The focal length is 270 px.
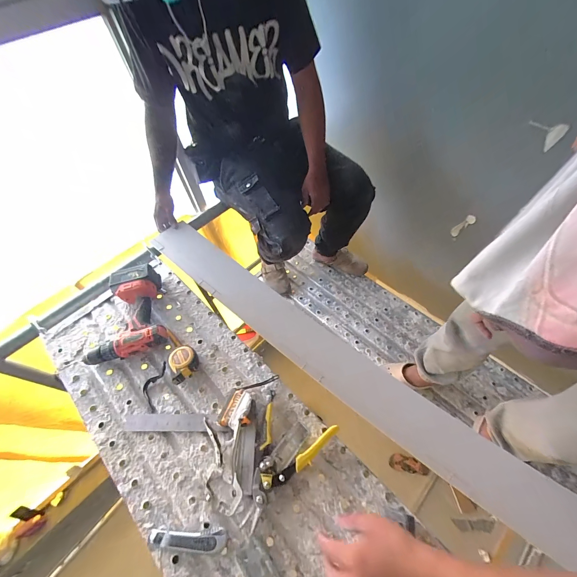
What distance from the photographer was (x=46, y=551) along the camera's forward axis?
1725 millimetres

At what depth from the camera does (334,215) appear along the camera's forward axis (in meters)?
0.98

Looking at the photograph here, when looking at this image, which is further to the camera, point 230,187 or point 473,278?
point 230,187

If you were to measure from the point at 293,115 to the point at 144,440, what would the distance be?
105.1 centimetres

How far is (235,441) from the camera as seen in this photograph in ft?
1.77

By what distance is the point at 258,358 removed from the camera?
0.67 metres

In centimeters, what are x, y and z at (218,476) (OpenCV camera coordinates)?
(-14.2, 38.0, 54.4)

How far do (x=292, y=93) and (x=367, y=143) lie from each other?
34.4cm

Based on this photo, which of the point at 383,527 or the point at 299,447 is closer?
the point at 383,527

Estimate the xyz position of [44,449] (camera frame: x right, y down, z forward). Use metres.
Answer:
(-1.286, 0.849, 1.427)

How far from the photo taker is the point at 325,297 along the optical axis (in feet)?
4.03

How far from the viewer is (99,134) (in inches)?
47.21

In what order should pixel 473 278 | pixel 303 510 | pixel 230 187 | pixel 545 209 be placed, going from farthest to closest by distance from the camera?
pixel 230 187, pixel 303 510, pixel 473 278, pixel 545 209

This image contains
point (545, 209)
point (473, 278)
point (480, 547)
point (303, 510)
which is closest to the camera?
point (545, 209)

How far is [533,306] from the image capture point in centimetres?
19.9

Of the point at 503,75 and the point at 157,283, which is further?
the point at 503,75

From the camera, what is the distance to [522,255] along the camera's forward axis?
0.692 ft

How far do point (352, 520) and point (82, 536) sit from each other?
2.44m

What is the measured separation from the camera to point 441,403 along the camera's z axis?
0.96 m

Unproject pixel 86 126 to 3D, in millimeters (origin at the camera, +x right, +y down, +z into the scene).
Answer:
(-832, -666, 1136)

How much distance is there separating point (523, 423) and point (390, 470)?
1.52m

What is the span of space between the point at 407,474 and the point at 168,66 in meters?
2.43

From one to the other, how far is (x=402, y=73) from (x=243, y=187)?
64.6cm
